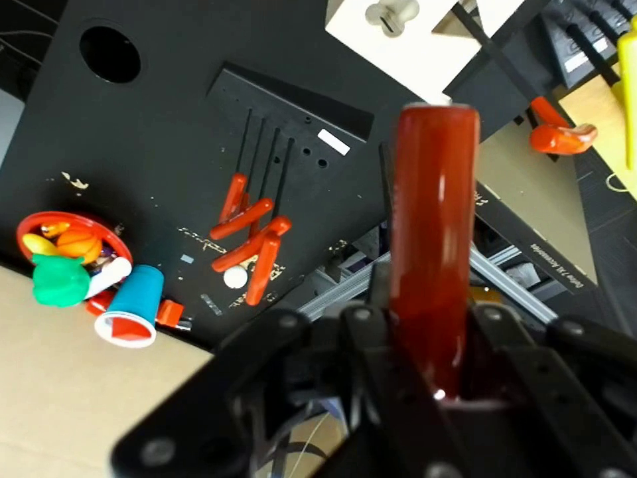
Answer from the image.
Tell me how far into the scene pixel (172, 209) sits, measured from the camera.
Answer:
roughly 30.4 inches
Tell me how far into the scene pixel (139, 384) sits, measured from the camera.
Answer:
roughly 37.9 inches
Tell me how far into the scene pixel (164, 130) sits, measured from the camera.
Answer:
roughly 26.2 inches
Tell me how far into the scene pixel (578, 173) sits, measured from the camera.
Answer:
roughly 65.8 inches
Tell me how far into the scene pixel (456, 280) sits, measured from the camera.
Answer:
roughly 4.8 inches
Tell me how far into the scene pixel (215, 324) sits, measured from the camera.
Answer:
roughly 39.5 inches
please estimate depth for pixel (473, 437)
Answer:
roughly 3.4 inches
